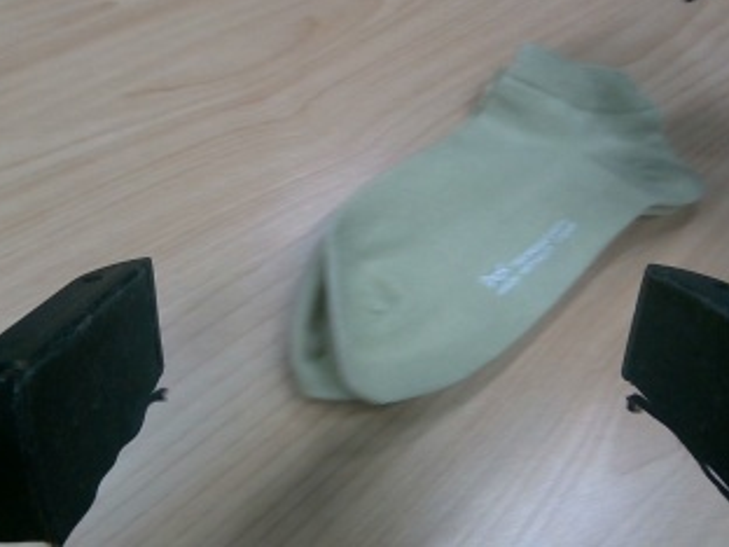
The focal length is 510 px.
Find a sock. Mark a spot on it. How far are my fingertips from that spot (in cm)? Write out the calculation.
Where the fingertips would meet: pixel (389, 300), depth ≈ 11.4 cm
Sock: pixel (482, 248), depth ≈ 19.3 cm
Ahead = object depth - fingertip depth = 19.3 - 11.4 = 7.9 cm
Right of the fingertips ≈ 4.2 cm
Down from the fingertips ≈ -1.4 cm
Straight-line distance = √(ahead² + right² + down²) = √(7.9² + 4.2² + (-1.4)²) = 9.1 cm
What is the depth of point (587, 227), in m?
0.20
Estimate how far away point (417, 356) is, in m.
0.17
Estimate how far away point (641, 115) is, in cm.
22.3
